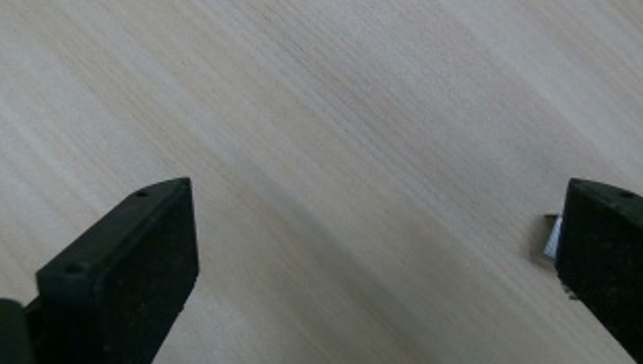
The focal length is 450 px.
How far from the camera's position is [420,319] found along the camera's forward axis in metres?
0.128

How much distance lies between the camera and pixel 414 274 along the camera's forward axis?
12.9 centimetres

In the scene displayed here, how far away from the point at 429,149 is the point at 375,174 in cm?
1.8

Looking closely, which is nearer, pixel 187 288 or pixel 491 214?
pixel 187 288

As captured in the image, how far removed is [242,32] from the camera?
134 millimetres

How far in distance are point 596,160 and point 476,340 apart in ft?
0.214

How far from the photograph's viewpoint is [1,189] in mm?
130

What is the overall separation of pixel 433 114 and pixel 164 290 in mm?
90

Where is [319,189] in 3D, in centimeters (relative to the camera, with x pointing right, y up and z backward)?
(0.0, -0.2, -13.1)

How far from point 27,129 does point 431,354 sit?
0.436 ft

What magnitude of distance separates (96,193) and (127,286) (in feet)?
0.237

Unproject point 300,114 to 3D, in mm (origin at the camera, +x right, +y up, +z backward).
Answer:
(-6, 20, -132)

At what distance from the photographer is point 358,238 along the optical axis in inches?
5.11

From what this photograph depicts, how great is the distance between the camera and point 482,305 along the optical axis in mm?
129

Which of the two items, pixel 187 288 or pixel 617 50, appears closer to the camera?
pixel 187 288

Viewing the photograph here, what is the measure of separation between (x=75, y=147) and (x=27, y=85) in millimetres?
23

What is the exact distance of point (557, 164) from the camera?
13.2 centimetres

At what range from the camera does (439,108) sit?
13.3 centimetres

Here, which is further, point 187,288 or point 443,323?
point 443,323

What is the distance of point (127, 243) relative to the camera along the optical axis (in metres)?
0.070

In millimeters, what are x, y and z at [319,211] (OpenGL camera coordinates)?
(0, -9, -130)
